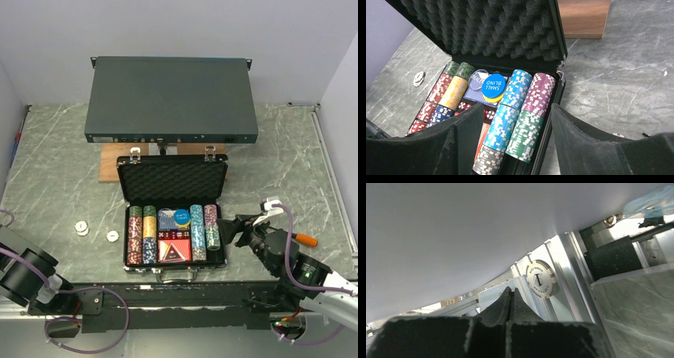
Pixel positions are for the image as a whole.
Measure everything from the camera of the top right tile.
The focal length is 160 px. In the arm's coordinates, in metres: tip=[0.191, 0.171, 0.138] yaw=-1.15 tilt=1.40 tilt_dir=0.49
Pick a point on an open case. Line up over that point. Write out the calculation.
Open case: at (493, 29)
Spot straight below the gripper: (545, 131)
Offset right in the picture ≈ -0.056 m
Offset up in the picture ≈ 0.153 m
Picture right, in the arm's axes = (cos(yaw), sin(yaw)) = (cos(-1.15), sin(-1.15)) = (0.408, -0.913)
Picture up, in the arm's axes = (-sin(yaw), cos(yaw)) = (0.913, 0.408)
Move = offset right × picture right + offset up × picture up = -0.056 × (0.408, -0.913) + 0.153 × (0.913, 0.408) = (0.117, 0.114) m
New position = tip + move = (0.191, 0.171) + (0.117, 0.114) = (0.308, 0.285) m
Length of the move = √(0.117² + 0.114²) = 0.163 m
Lined up before the move (within 0.02 m)? 0.163 ≥ 0.02, so no
